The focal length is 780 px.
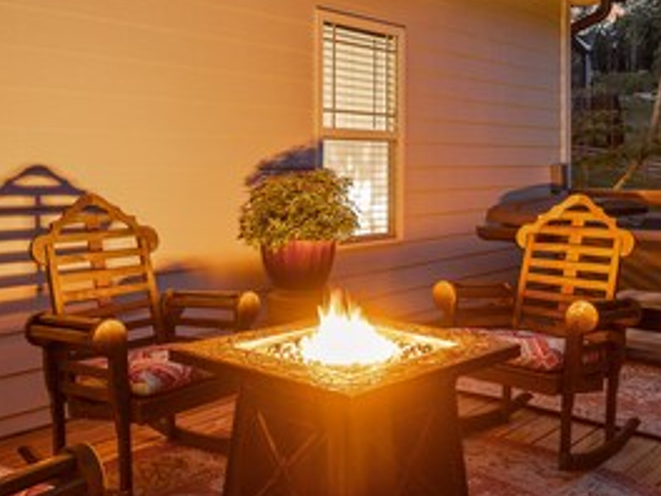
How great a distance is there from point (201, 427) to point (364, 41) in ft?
10.1

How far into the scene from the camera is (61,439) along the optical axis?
3.35m

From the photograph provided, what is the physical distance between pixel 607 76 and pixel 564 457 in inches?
1136

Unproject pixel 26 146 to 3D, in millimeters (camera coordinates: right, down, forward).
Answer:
(-1458, -501, 3861)

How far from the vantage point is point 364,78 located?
227 inches

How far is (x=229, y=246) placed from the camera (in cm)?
485

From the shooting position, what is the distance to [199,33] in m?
4.54

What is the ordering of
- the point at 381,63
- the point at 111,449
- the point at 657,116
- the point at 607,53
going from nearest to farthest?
the point at 111,449 → the point at 381,63 → the point at 657,116 → the point at 607,53

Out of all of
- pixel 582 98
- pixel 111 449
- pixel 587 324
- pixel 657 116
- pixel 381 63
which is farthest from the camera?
pixel 582 98

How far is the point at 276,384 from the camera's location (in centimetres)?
251

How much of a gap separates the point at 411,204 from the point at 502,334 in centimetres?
258

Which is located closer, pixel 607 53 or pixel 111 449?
pixel 111 449

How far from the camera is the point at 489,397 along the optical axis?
4.53 meters

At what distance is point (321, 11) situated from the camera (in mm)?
5272

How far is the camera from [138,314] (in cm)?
464

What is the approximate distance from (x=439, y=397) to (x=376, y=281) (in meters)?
3.17

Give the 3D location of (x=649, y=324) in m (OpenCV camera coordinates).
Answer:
(2.22, 0.52, 5.30)

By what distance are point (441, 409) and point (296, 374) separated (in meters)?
0.55

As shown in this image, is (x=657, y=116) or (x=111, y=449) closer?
(x=111, y=449)

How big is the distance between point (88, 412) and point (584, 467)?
2.10 meters

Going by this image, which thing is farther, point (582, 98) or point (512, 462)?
point (582, 98)

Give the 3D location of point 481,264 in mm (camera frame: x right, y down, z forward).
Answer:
(1376, 136, 6952)

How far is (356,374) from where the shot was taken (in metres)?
2.47
